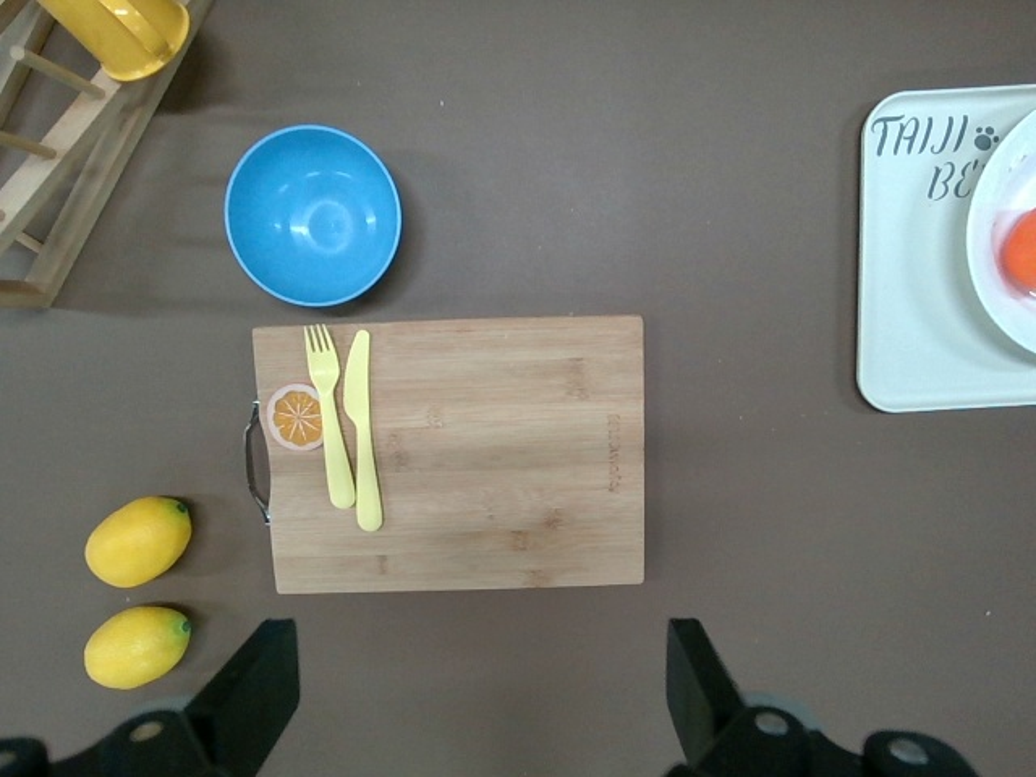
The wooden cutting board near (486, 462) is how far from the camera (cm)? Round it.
I'd estimate 54 centimetres.
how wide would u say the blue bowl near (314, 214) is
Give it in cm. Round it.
Probably around 14 centimetres.
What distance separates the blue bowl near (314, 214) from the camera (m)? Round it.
It's 0.52 metres away.
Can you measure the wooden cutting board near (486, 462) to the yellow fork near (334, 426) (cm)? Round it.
Just about 13 centimetres.
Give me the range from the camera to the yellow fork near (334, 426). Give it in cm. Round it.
Close to 53 centimetres.
